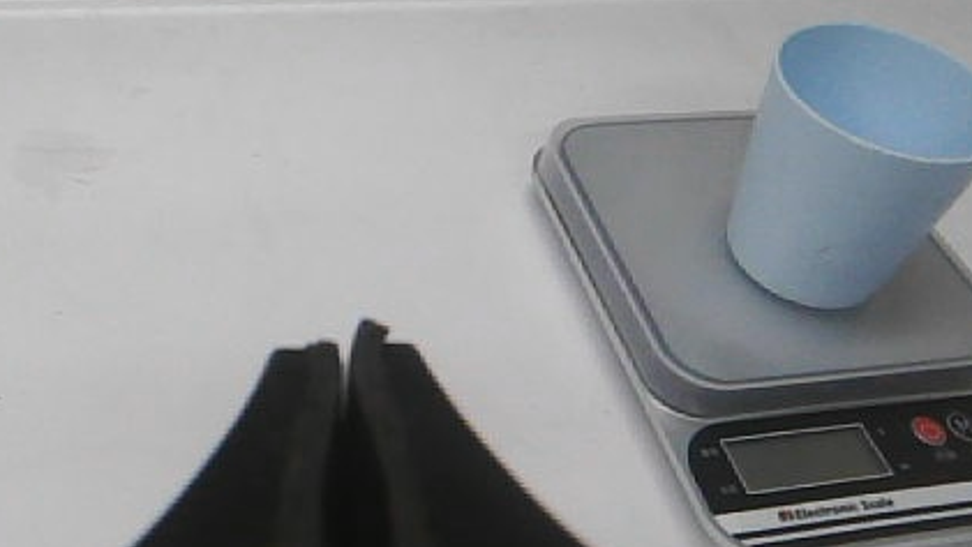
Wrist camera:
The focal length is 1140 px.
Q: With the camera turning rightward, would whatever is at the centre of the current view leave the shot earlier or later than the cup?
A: Earlier.
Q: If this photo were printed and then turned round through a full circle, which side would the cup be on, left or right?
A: Right.
